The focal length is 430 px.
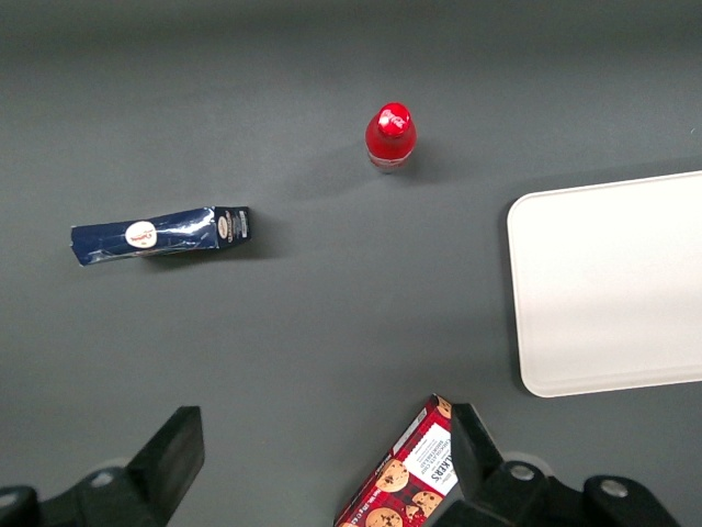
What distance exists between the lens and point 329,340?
1.834ft

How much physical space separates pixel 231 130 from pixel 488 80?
314 mm

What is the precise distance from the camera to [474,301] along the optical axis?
0.540 meters

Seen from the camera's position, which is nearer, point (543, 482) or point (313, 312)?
point (543, 482)

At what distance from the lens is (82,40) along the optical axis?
509mm

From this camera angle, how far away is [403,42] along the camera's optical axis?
501 millimetres

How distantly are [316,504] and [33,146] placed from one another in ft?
1.950

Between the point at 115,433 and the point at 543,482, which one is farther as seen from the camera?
the point at 115,433

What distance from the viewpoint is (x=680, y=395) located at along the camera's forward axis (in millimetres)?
540

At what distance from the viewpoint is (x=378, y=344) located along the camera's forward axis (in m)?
0.558

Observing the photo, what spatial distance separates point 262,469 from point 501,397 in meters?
0.338

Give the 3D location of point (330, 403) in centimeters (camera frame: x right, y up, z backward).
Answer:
(-3.2, -18.0, -57.1)

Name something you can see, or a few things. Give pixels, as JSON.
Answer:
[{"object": "tray", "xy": [614, 286]}, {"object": "cookie box", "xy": [159, 235]}]

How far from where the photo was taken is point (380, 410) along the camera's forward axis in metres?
0.568

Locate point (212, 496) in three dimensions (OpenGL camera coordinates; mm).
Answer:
(-201, -321, -597)

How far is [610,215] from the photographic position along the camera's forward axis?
1.696 feet

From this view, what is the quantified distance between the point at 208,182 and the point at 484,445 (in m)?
0.496

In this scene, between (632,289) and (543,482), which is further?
(632,289)
